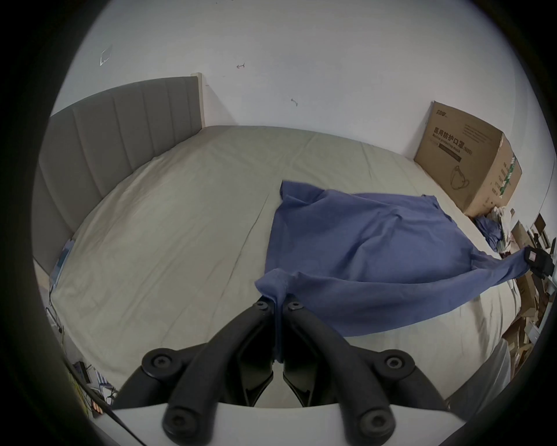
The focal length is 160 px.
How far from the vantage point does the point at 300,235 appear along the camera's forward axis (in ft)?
0.902

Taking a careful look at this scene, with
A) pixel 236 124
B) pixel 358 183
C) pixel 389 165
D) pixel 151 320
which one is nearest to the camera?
pixel 151 320

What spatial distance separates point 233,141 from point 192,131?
387mm

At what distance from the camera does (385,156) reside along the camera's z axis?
732 millimetres

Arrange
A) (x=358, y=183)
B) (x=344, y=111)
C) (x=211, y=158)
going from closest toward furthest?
(x=358, y=183), (x=211, y=158), (x=344, y=111)

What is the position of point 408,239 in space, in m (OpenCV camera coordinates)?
(0.274, 0.035, 0.276)

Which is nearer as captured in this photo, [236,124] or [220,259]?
[220,259]

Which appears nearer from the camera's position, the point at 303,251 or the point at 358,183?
the point at 303,251

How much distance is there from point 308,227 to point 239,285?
5.92 inches

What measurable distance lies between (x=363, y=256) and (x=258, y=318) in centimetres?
22.0

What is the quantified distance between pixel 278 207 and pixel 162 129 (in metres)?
0.697

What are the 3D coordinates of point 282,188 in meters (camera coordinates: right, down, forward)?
(0.007, -0.080, 0.373)

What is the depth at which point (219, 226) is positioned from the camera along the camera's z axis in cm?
29.1

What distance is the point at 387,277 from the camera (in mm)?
217

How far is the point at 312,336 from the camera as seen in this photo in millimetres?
61

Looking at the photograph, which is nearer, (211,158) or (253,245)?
(253,245)

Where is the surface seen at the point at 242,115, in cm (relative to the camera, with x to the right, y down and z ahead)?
(-23.2, -68.8, 88.3)

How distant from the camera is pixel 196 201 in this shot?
33.9 cm

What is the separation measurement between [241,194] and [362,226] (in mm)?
266

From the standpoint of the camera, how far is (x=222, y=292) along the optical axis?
0.667 feet

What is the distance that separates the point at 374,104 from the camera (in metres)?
0.726

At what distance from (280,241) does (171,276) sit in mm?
185

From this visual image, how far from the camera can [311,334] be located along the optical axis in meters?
0.063
